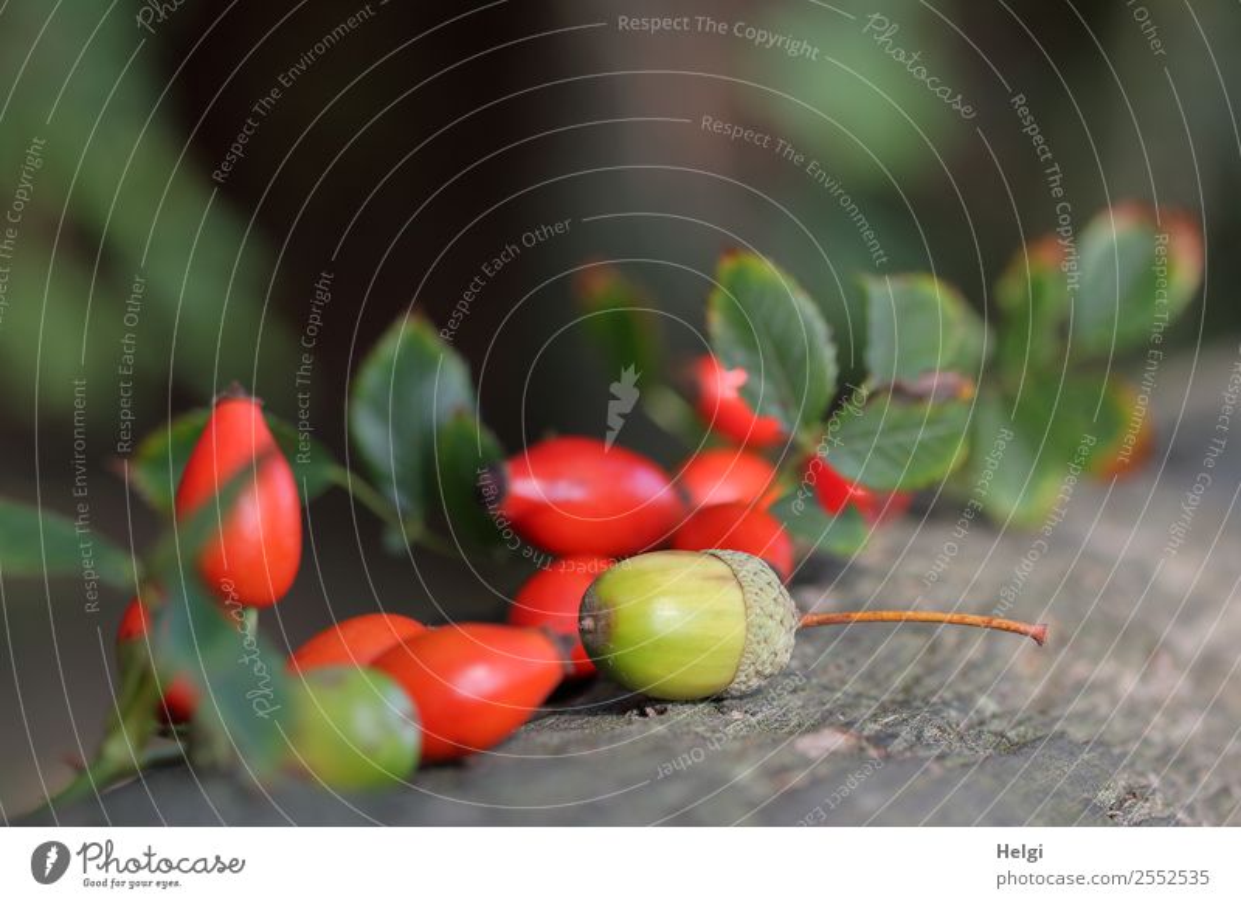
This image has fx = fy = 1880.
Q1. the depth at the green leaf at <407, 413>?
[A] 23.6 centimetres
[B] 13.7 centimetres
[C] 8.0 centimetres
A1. A

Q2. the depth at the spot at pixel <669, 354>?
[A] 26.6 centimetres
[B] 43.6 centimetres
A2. A

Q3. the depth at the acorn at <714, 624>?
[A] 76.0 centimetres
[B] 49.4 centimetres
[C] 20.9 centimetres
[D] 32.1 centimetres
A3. C

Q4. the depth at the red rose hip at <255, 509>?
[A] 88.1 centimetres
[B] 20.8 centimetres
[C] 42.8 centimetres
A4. B

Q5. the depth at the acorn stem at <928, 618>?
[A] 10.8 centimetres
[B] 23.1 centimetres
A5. B

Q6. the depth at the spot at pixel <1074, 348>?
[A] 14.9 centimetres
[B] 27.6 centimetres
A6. B

